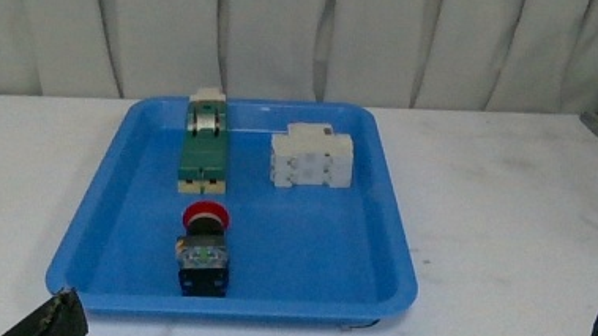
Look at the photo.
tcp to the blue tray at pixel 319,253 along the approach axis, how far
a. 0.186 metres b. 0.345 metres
b. 0.345 metres
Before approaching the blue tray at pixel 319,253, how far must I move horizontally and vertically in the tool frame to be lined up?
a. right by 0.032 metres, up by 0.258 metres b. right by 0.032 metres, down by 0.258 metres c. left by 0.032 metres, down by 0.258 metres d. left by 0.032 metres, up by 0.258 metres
b. right by 0.032 metres, down by 0.258 metres
